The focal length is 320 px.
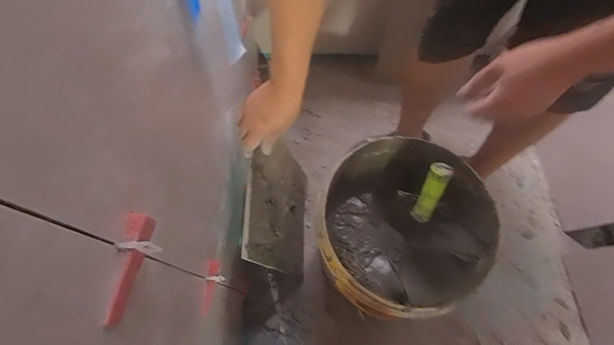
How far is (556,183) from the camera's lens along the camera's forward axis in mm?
911

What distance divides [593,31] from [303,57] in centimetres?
32.6

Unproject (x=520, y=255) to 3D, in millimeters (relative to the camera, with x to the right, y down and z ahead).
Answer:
(615, 239, 932)

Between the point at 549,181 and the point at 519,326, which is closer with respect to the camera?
the point at 519,326

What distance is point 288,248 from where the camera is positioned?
2.848ft

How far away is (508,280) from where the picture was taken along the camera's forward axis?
0.90 meters

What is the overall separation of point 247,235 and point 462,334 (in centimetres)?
66.6

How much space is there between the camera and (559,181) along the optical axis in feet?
2.97

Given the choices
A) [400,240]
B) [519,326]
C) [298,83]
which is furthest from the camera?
[519,326]

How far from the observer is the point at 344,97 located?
1.05 m

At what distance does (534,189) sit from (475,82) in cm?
70.1

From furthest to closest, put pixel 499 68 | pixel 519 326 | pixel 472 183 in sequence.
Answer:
pixel 519 326, pixel 472 183, pixel 499 68

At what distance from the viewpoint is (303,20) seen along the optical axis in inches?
16.22

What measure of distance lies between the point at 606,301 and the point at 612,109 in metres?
0.57

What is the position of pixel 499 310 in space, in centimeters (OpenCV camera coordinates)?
(50.7, 36.3, 85.3)

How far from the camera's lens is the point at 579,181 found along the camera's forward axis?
87.1cm

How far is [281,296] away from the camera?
0.83 m

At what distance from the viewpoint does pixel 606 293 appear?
38.89 inches

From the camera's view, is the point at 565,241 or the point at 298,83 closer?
the point at 298,83

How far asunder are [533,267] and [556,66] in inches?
29.88

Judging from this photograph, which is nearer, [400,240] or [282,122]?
[282,122]

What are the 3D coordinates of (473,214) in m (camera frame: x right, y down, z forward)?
(0.313, 0.078, 0.608)

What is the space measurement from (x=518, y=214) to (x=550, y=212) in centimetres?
8.3
